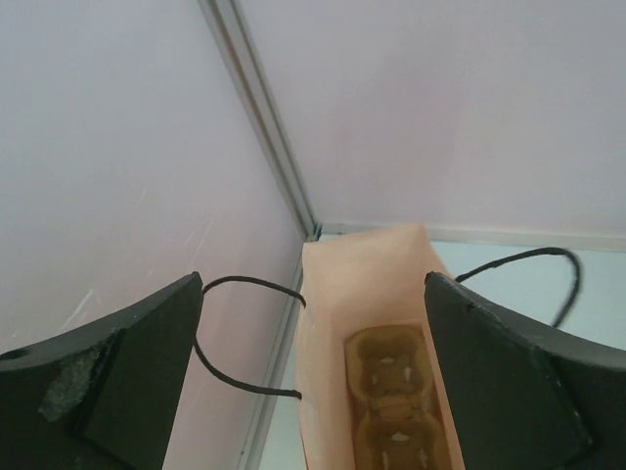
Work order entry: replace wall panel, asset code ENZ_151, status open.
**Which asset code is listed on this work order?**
The asset code listed is ENZ_151.

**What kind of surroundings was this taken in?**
It is a pale corner enclosed by plain white panels with a metal strip along the edge.

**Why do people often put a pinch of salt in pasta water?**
It seasons the pasta as it cooks.

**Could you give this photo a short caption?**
Paper bag between gripper fingers

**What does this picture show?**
An open light-brown paper bag with dark cord handles and a brown molded insert inside stands between two dark gripper fingers, near pale panels.

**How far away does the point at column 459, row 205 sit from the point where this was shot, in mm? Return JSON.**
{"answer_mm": 580}

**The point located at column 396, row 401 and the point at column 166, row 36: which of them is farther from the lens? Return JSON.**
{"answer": "point located at column 396, row 401"}

